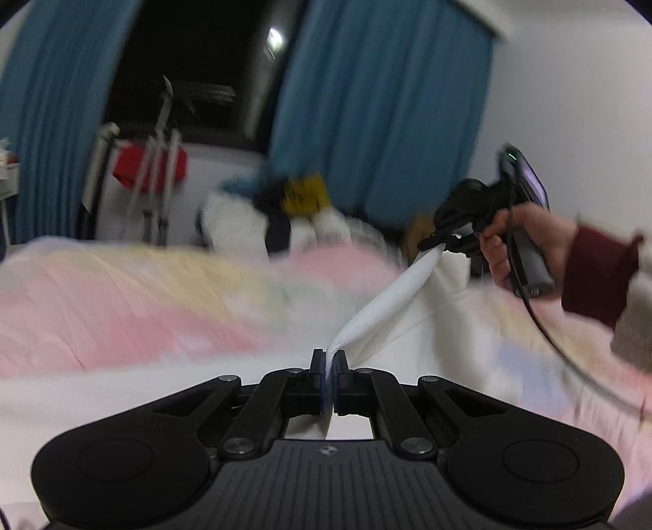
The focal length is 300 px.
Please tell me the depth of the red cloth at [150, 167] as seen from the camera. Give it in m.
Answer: Estimated at 1.267 meters.
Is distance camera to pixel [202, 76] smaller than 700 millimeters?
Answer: no
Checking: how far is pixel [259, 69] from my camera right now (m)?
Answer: It's 1.573 meters away.
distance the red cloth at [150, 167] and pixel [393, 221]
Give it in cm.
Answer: 151.2 centimeters or so.
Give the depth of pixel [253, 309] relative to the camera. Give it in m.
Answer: Somewhere near 0.473 meters.
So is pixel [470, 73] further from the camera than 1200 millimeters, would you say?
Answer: yes
